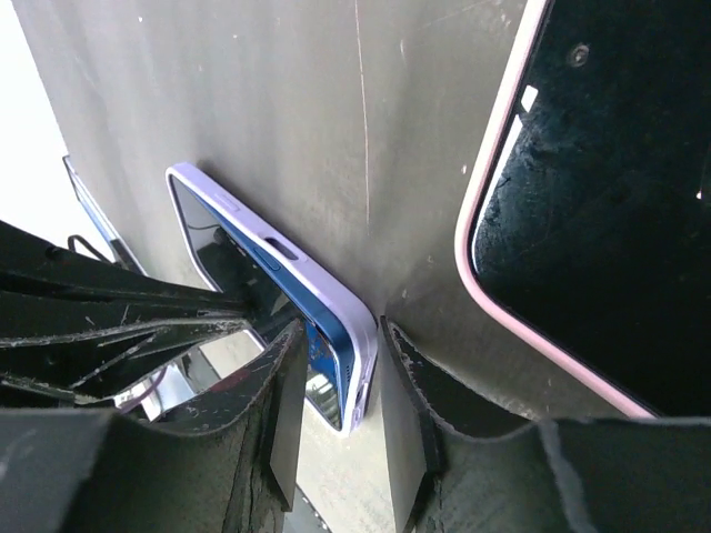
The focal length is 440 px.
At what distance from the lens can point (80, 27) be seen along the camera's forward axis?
0.30 meters

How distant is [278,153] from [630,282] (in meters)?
0.13

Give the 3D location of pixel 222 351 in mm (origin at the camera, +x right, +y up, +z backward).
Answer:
(-107, -65, -349)

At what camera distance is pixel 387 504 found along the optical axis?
212 mm

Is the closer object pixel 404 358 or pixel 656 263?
pixel 656 263

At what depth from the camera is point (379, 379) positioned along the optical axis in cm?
16.6

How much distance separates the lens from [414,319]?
0.445ft

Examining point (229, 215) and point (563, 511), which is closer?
point (563, 511)

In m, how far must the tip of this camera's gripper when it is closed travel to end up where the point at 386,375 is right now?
0.03

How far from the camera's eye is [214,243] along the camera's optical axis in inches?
8.54

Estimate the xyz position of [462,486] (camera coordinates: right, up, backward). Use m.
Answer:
(0.013, -0.027, -0.053)

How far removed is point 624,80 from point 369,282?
101 millimetres

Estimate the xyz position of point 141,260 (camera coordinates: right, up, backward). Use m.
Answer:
(-0.236, 0.011, -0.477)

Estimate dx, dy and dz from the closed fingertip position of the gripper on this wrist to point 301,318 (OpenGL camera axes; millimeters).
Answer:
(-17, 2, -16)

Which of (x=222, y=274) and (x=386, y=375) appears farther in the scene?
(x=222, y=274)

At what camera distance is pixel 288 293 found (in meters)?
0.16

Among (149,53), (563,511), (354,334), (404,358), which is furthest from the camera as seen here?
(149,53)

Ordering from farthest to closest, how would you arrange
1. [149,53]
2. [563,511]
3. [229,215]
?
[149,53]
[229,215]
[563,511]

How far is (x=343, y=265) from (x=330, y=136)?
46 mm

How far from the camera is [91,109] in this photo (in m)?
0.38

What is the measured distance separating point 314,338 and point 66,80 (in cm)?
42.7

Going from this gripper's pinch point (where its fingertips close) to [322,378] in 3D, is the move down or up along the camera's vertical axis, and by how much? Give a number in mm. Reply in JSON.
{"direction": "down", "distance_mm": 23}

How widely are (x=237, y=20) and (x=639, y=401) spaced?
0.16 m

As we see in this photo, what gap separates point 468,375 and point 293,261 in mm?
78

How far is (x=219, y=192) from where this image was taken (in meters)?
0.20

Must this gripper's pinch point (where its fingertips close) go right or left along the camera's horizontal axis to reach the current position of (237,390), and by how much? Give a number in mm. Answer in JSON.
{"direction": "left", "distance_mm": 20}

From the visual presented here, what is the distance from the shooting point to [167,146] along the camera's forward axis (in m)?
0.26
